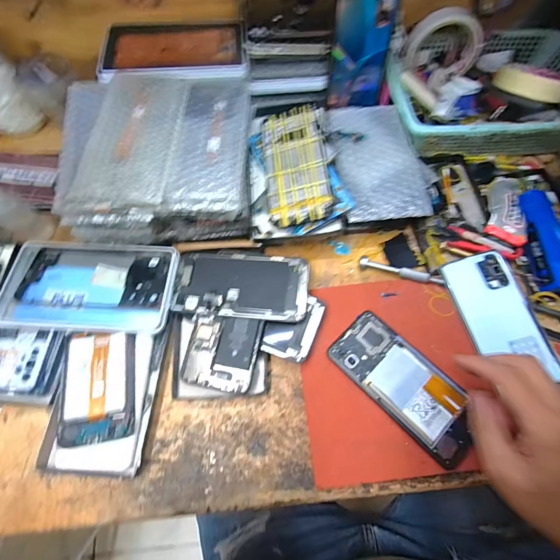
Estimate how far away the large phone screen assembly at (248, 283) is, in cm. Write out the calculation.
Edges: (175, 281), (308, 291)
True size across the view ≈ 14.9 cm
Apparent size = √((308 − 175)² + (291 − 281)²) = 133 px
Focal length ≈ 340 px
Distance from the camera = focal length × true size ÷ apparent size = 340 × 14.9 ÷ 133 = 38.1 cm
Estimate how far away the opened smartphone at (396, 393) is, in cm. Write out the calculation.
Edges: (347, 327), (471, 445)
True size across the view ≈ 17.6 cm
Apparent size = √((471 − 347)² + (445 − 327)²) = 171 px
Distance from the camera = focal length × true size ÷ apparent size = 340 × 17.6 ÷ 171 = 35.0 cm
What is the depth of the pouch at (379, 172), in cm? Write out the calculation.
Edges: (379, 105), (379, 221)
True size across the view ≈ 14.0 cm
Apparent size = 221 − 105 = 116 px
Distance from the camera = focal length × true size ÷ apparent size = 340 × 14.0 ÷ 116 = 41.0 cm
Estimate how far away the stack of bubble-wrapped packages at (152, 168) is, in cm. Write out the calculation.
Edges: (59, 160), (247, 160)
True size across the view ≈ 21.6 cm
Apparent size = 247 − 59 = 188 px
Distance from the camera = focal length × true size ÷ apparent size = 340 × 21.6 ÷ 188 = 39.1 cm
